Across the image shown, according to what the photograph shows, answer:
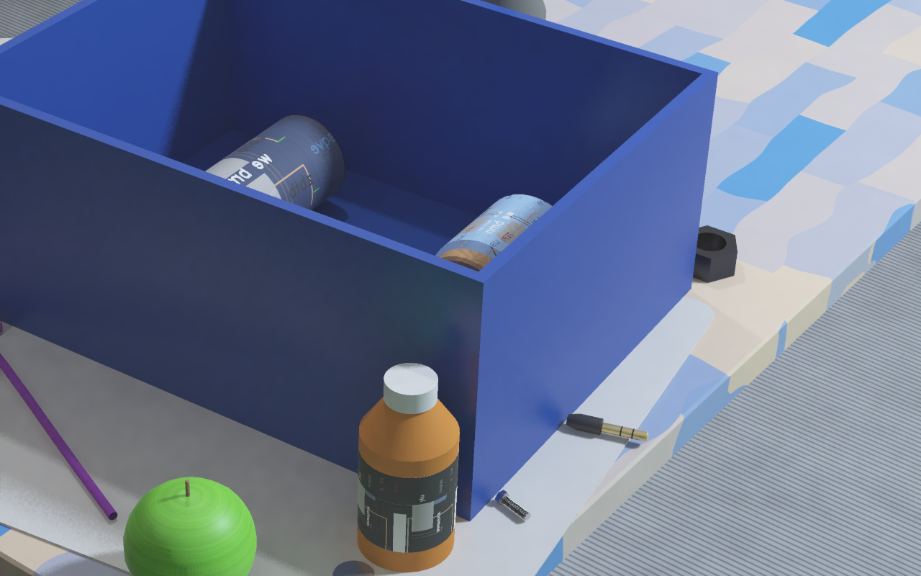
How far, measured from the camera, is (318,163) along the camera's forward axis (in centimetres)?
143.0

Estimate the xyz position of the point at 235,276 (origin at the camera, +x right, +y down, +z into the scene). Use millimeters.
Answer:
(-134, -7, 1204)

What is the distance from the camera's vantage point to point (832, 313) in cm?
297.3

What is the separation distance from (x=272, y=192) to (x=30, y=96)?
6.89 inches

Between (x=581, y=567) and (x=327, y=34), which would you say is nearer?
(x=327, y=34)

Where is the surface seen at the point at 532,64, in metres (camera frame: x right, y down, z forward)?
(0.049, -0.153, 1.384)

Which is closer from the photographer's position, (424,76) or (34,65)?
(34,65)

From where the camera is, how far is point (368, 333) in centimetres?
116.7

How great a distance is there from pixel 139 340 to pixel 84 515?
0.138 metres

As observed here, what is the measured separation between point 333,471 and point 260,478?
0.044 meters

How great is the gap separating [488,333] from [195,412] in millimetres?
238

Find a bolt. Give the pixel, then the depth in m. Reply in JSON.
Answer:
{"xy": [514, 506], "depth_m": 1.200}

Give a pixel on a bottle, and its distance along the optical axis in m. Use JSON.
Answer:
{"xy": [407, 474], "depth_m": 1.117}

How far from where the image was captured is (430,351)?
1147 mm

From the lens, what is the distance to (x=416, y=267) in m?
1.122

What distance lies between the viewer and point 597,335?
4.203ft

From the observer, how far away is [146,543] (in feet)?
3.574

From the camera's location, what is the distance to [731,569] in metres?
2.495

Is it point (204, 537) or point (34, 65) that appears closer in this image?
point (204, 537)
